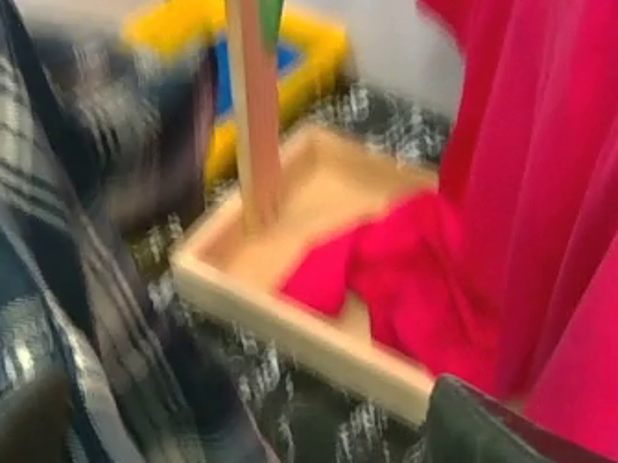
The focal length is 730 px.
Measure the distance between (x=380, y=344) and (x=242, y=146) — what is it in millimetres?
218

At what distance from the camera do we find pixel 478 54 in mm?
563

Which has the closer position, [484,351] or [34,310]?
[34,310]

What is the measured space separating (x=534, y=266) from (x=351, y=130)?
1.573ft

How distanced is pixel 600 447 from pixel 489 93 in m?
0.32

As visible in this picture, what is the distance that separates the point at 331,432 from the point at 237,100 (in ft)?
0.97

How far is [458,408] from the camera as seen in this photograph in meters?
0.13

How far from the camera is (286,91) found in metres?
0.86

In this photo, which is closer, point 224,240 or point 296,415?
point 296,415

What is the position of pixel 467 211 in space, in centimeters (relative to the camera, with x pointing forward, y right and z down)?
(59.6, 12.6, -1.5)

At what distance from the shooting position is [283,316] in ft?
2.07

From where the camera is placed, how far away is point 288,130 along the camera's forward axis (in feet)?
2.90

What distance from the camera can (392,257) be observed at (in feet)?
2.20

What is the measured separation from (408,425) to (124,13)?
0.68m

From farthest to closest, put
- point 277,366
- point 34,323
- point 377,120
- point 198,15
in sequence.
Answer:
point 198,15 → point 377,120 → point 277,366 → point 34,323

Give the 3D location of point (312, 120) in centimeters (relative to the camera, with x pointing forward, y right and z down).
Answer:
(89.3, 0.3, -13.2)

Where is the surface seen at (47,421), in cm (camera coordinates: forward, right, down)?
(13.1, -5.0, 3.6)

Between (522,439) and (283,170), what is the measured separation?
0.68 m

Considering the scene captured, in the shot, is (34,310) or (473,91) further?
(473,91)

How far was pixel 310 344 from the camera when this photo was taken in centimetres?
62.6

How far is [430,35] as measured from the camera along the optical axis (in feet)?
2.78

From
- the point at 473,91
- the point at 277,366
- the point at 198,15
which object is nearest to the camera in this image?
the point at 473,91

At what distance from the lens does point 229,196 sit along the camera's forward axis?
2.628 ft
